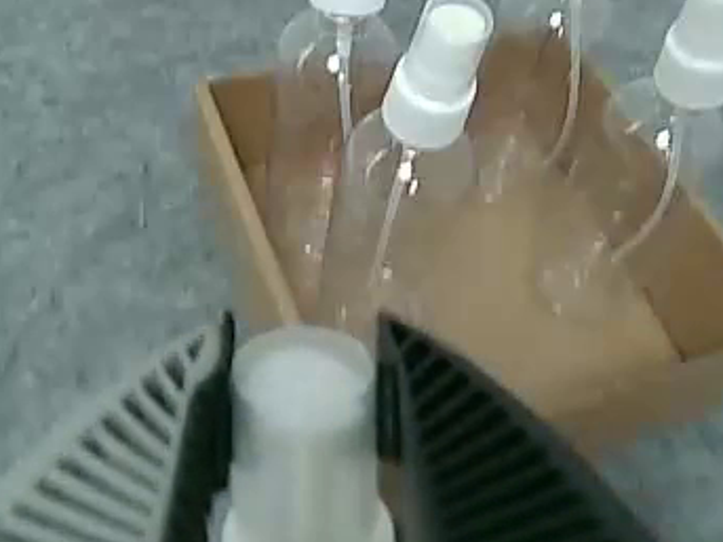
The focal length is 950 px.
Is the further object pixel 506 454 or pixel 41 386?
pixel 41 386

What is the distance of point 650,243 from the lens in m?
0.34

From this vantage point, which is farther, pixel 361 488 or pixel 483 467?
pixel 361 488

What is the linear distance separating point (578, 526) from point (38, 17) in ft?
1.20

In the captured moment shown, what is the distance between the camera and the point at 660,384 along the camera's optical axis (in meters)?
0.28

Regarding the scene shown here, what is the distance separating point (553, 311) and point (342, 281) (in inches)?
2.97

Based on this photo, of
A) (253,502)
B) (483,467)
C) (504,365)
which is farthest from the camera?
(504,365)

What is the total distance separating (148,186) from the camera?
348 mm

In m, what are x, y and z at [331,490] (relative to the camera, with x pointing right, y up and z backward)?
(-0.004, -0.029, -0.128)

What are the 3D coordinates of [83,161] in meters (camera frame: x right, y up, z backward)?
(-0.103, 0.041, -0.352)

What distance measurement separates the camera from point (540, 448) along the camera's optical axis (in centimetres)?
9.7

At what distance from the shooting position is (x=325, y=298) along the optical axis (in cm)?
33.5

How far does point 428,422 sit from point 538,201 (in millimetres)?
270

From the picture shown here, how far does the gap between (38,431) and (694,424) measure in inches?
7.95

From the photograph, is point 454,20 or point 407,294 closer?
point 454,20

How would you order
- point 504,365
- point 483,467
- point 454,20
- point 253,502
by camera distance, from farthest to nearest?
point 504,365 → point 454,20 → point 253,502 → point 483,467

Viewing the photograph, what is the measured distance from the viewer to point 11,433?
29.4 centimetres

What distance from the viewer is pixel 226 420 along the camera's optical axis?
0.12 meters

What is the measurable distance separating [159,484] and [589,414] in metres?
0.20

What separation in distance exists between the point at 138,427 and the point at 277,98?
248 mm

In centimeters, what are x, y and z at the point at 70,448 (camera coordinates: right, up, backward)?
(-2.9, -1.8, -9.7)

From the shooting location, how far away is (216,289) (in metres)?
0.33

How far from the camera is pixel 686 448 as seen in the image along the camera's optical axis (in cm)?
29.7
